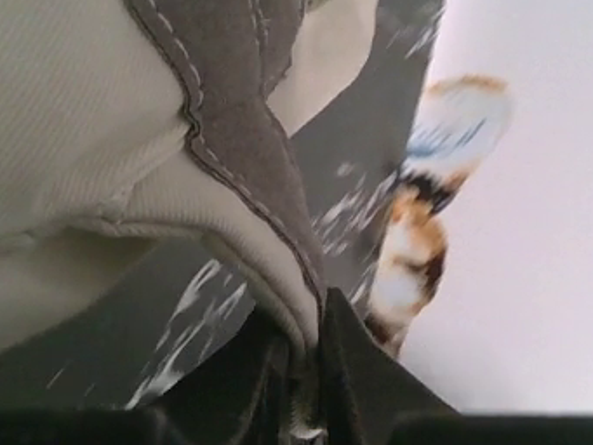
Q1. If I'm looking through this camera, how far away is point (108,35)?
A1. 9.5 cm

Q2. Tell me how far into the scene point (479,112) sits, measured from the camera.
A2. 39.9 cm

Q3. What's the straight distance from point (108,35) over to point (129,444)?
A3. 7.3 cm

